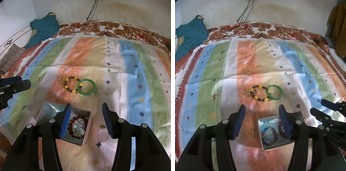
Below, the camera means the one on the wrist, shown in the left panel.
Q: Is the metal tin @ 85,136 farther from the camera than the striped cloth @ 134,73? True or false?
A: False.
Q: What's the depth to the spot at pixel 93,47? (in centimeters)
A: 47.4
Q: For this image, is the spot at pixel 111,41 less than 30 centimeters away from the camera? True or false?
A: False.
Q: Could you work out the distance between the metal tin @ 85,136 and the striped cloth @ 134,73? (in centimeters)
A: 32.1
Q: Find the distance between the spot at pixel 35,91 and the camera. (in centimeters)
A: 31.5
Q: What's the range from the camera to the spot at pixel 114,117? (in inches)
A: 3.3
